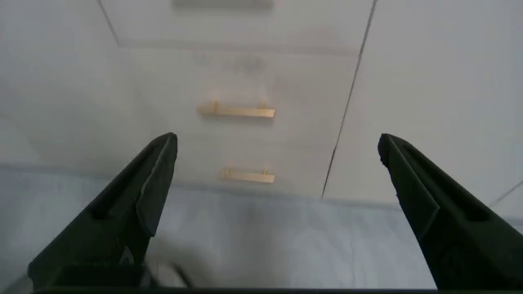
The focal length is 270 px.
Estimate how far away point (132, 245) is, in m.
0.086
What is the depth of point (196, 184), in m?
0.851
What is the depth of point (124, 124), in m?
0.653
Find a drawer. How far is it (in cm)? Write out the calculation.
Location: (260, 24)
Edges: (112, 27), (365, 27)
Span in the image = 365 - 112 = 253 px
Real span ~ 40.8 cm
Depth = focal length * real span / span in the image = 270 * 40.8 / 253 = 43.5 cm
